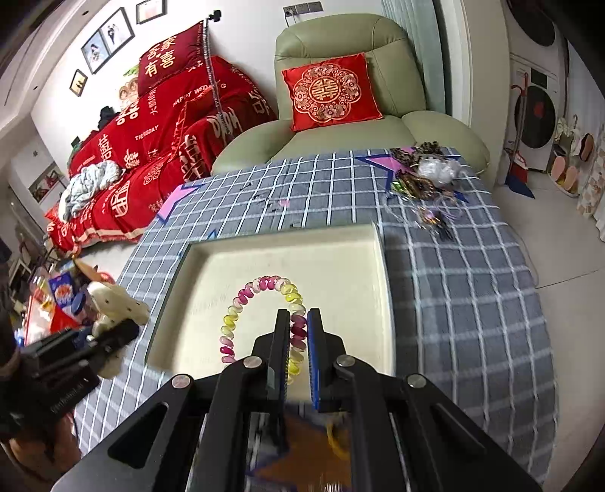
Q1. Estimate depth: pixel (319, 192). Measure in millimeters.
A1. 405mm.

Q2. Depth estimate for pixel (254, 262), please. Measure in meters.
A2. 0.333m.

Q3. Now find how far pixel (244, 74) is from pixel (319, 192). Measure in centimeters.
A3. 153.4cm.

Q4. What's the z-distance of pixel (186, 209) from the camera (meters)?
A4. 0.505m.

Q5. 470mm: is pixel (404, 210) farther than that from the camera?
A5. No.

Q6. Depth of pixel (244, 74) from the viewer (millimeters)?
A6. 1256mm.

